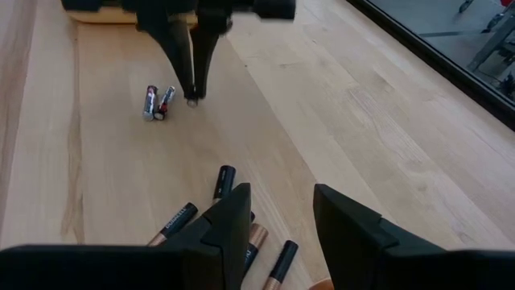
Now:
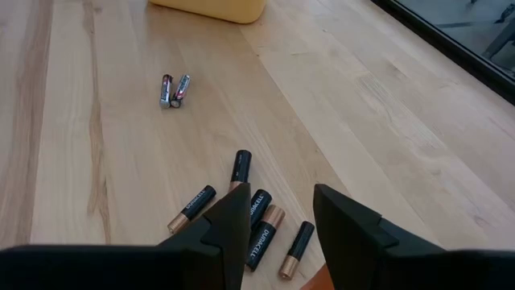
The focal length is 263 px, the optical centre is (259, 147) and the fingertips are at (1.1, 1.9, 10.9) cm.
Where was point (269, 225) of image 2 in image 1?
[251, 246]
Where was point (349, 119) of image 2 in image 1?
[337, 132]
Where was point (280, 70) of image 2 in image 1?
[268, 81]
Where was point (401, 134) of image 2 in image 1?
[388, 148]
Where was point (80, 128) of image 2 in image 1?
[57, 141]
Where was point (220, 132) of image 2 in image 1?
[204, 146]
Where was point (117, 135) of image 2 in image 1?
[97, 149]
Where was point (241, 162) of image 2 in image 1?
[224, 178]
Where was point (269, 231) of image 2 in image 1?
[251, 252]
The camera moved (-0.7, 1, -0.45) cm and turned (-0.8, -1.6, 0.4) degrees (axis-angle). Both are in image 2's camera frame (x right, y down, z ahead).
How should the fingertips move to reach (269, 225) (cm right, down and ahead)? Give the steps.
Same point in image 1: (251, 246)
Lens distortion: small
Corrected for the turn = (251, 246) rotated by (0.8, 1.6, -0.4) degrees = (259, 242)
Disparity in y = 242 - 225 = 17 px
Pixels from centre = 242 - 147 = 95 px
Depth = (focal length * move down - pixels from centre * move ahead) / disparity = (263 * 1 - 95 * (-0.45)) / 17 = (263 - (-42.75)) / 17 = 305.75 / 17 = 18.0 cm
Right of the camera = (x - centre x) * depth / focal length = (269 - 259) * 18.0 / 263 = 0.7 cm
Down from the camera = (y - centre y) * depth / focal length = (225 - 147) * 18.0 / 263 = 5.3 cm
Offset = (right, down, depth) - fingertips = (0.7, 5.3, 18.0) - (1.1, 1.9, 10.9) = (-0.4, 3.4, 7.1) cm
Is that point where the fingertips would close? no
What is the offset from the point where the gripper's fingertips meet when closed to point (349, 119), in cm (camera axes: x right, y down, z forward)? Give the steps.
Same point in image 1: (337, 132)
Lens distortion: small
Corrected for the turn = (337, 132) rotated by (0.8, 1.6, -0.4) degrees = (345, 128)
Disparity in y = 128 - 119 = 9 px, too small to triangulate
Depth by eye: about 28.3 cm
Right of the camera = (x - centre x) * depth / focal length = (349 - 259) * 28.3 / 263 = 9.7 cm
Down from the camera = (y - centre y) * depth / focal length = (119 - 147) * 28.3 / 263 = -3.0 cm
Offset = (right, down, depth) - fingertips = (9.7, -3.0, 28.3) - (1.1, 1.9, 10.9) = (8.6, -4.9, 17.4) cm
Is that point where the fingertips would close? no
